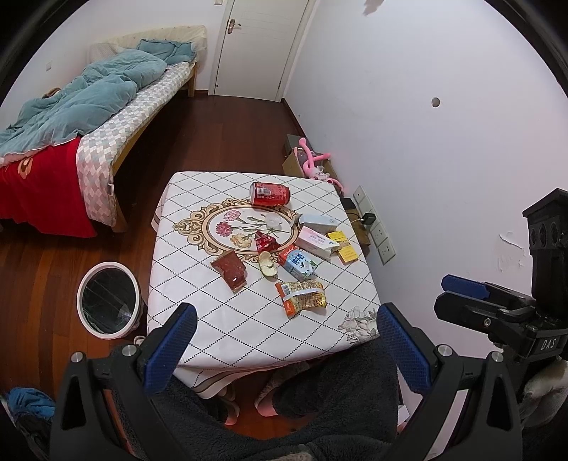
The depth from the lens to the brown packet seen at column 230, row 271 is 46.6 centimeters.
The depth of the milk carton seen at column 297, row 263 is 50.6 centimeters.
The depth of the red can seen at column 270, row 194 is 58.9 centimeters.
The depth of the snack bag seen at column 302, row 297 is 46.3 centimeters.
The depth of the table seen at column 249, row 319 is 43.0 centimeters.
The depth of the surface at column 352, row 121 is 114.4 centimeters.
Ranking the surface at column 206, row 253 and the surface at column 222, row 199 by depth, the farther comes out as the surface at column 222, row 199.
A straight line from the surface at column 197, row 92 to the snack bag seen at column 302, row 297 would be 274.9 centimeters long.
